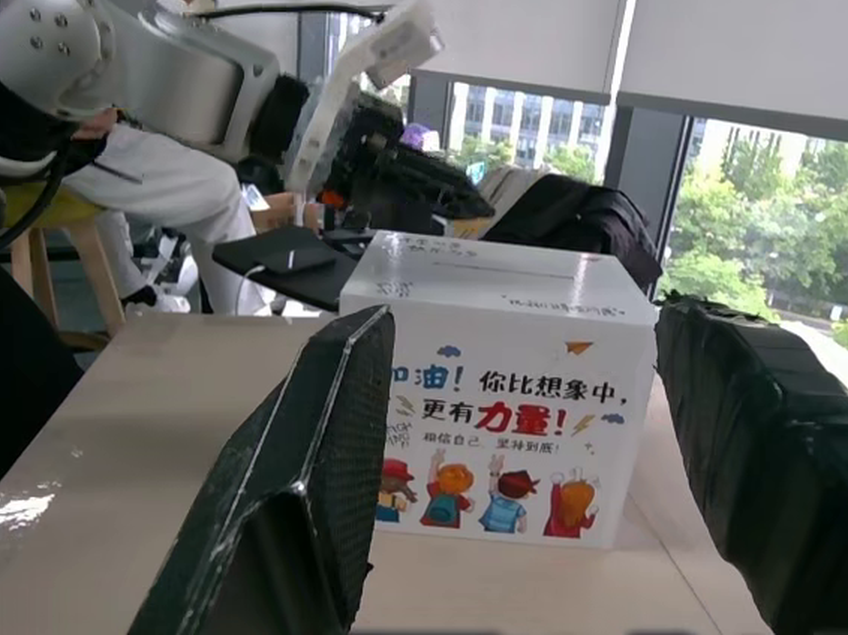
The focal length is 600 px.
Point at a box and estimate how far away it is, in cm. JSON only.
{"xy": [502, 396], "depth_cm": 30.8}
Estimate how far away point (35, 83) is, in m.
0.277
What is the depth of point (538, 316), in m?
0.298
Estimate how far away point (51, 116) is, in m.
0.292
